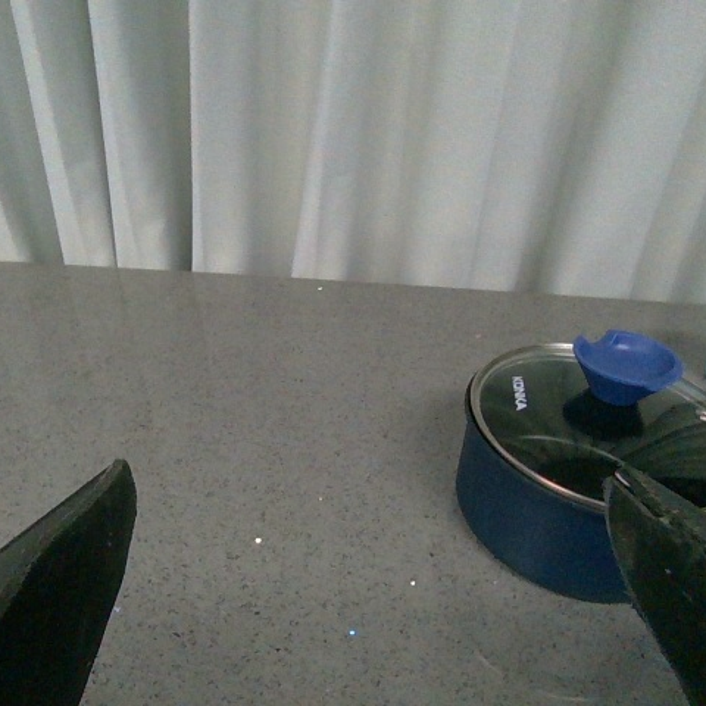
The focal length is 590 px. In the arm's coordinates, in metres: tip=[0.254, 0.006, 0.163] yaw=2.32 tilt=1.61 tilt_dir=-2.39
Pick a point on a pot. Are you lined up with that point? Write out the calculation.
Pot: pixel (533, 508)
Going straight down, the gripper lands: below the picture
Gap right in the picture ~ 0.124 m
Gap up in the picture ~ 0.178 m
Picture right, in the arm's axes = (cos(yaw), sin(yaw)) = (cos(2.32), sin(2.32)) = (-0.681, 0.732)
Picture up, in the arm's axes = (-sin(yaw), cos(yaw)) = (-0.732, -0.681)
Move = gap right * picture right + gap up * picture up = 0.124 * (-0.681, 0.732) + 0.178 * (-0.732, -0.681) = (-0.215, -0.030) m
Target = tip + move = (0.254, 0.006) + (-0.215, -0.030) = (0.039, -0.024) m
Length of the move = sqrt((-0.215)**2 + (-0.030)**2) = 0.217 m
Lined up (within 0.02 m)? 0.217 >= 0.02, so no
